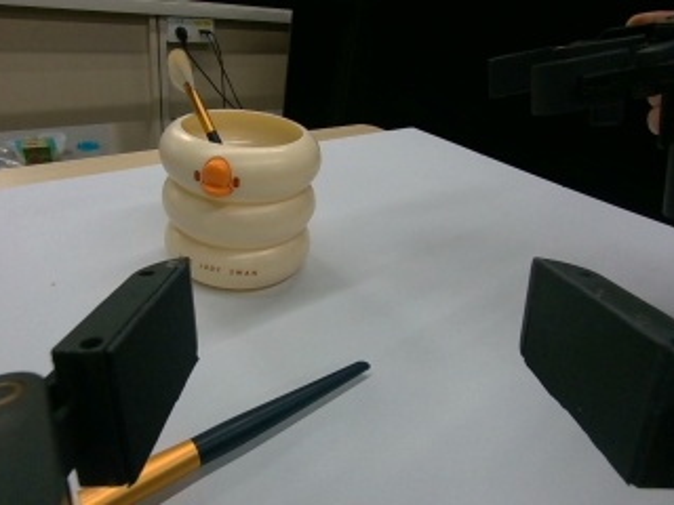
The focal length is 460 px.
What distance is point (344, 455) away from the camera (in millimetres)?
212

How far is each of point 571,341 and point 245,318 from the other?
22.3 centimetres

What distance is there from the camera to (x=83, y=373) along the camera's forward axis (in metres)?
0.060

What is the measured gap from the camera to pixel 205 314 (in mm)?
281

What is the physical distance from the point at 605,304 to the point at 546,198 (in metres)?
0.514

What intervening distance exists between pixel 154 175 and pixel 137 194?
0.047m

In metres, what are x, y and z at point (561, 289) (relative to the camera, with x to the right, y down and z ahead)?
(0.043, 0.007, 0.089)

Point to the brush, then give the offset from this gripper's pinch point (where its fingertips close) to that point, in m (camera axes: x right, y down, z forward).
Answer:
[276,411], offset (-0.035, 0.069, 0.105)

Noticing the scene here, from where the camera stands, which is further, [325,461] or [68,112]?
[68,112]

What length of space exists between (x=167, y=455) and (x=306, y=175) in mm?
172

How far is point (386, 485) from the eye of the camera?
0.203 meters

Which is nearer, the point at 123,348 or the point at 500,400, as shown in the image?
the point at 123,348

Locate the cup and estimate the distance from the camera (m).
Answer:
[239,198], 0.264 m

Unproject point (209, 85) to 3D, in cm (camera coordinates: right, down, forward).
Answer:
(-47.1, -61.8, 166.9)

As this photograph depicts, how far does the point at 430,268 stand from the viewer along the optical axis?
37.1 cm

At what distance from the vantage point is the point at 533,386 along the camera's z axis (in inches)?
10.69

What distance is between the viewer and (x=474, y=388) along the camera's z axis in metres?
0.263

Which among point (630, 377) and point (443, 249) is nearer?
point (630, 377)

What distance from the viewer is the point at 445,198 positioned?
50.0 cm
